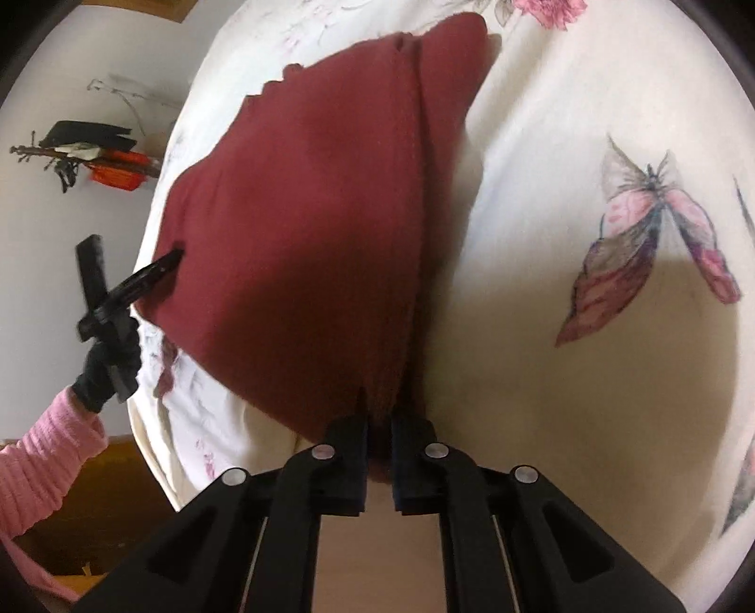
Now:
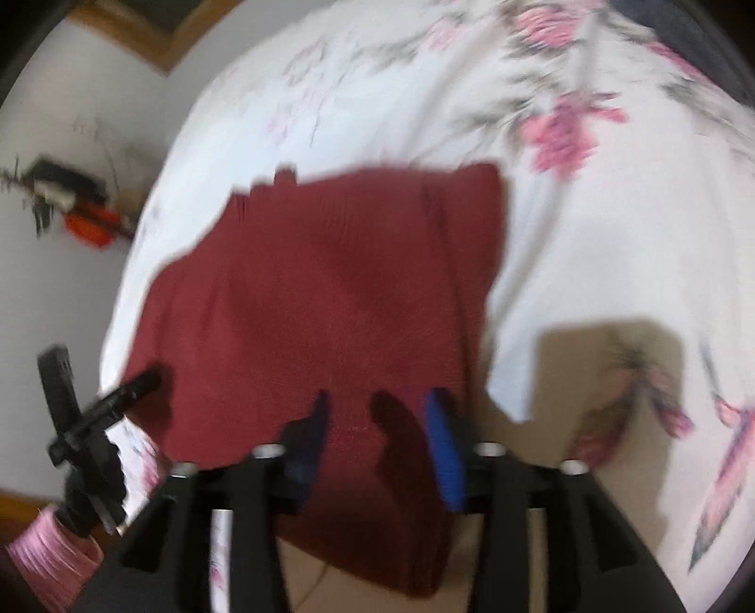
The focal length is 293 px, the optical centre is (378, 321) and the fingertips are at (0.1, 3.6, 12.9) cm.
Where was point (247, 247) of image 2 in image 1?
[254, 136]
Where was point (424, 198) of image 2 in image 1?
[401, 47]
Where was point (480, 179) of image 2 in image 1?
[460, 24]
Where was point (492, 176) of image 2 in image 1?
[473, 21]
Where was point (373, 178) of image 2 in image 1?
[361, 47]
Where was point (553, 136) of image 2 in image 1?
[540, 2]
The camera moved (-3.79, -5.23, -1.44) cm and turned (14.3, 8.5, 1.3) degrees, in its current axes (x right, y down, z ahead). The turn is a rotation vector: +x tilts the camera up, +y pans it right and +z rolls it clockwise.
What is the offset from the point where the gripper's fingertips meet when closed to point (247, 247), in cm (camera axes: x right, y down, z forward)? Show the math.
Same point in image 1: (254, 136)
Lens distortion: too large to triangulate
Estimated depth ≈ 28.6 cm
Right of the camera ≈ -14.1 cm
Down from the camera ≈ -8.0 cm
Offset = (right, down, depth) - fingertips = (-14.1, -8.0, 28.6) - (0.1, 3.6, 12.9) = (-14.2, -11.6, 15.7) cm
Would the fingertips close on that exact spot? no
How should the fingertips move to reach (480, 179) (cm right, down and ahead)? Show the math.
Same point in image 1: (460, 24)
Lens distortion: too large to triangulate
Estimated depth ≈ 16.5 cm
Right of the camera ≈ 6.6 cm
Down from the camera ≈ -9.2 cm
Offset = (right, down, depth) - fingertips = (6.6, -9.2, 16.5) - (0.1, 3.6, 12.9) = (6.5, -12.8, 3.6) cm
Would the fingertips close on that exact spot? no
